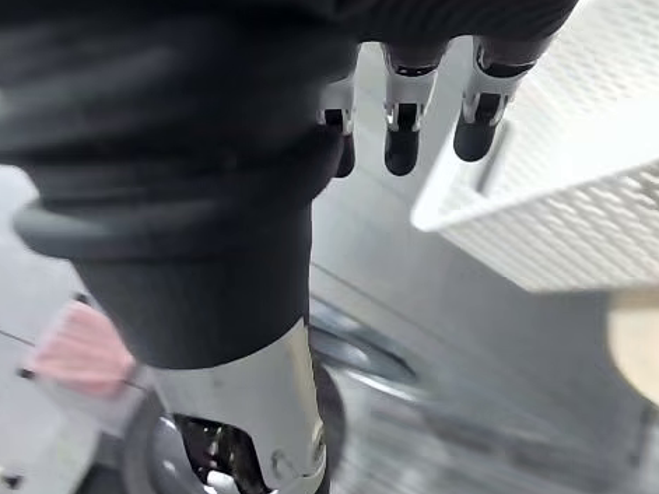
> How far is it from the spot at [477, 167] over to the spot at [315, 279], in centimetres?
Roughly 20.8 cm in a straight line.
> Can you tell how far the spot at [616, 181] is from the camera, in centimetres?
Looks like 21.8 cm.
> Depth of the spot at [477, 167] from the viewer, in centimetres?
The camera is 44.2 cm from the spot at [477, 167].
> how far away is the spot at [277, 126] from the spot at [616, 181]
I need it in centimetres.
Just about 22.4 cm.
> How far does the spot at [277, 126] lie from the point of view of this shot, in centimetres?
About 6.2 cm.
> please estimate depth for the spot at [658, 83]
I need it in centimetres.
The spot at [658, 83] sits about 38.1 cm away.
